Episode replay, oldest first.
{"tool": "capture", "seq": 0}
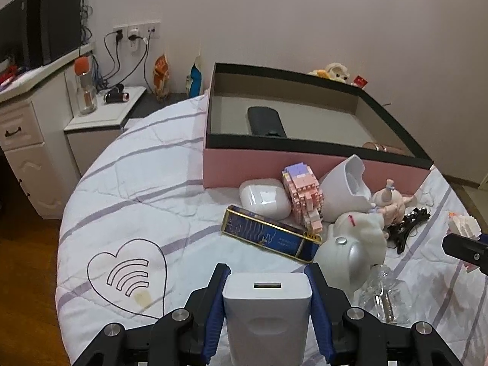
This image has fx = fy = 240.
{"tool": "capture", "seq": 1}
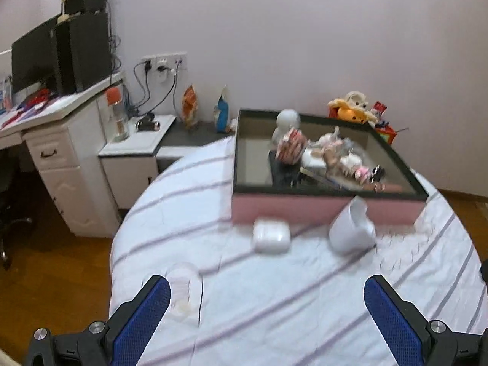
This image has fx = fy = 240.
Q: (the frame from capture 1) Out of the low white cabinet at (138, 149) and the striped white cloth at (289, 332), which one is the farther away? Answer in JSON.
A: {"estimate": "low white cabinet"}
